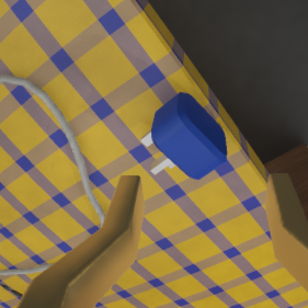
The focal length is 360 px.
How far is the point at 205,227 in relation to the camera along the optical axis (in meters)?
0.28

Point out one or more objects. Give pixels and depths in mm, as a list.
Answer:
- charger [186,138]: 191 mm

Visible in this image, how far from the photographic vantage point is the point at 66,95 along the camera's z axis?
0.23m

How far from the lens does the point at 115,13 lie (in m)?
0.20

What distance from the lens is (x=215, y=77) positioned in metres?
0.85

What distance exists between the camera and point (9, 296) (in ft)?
1.25
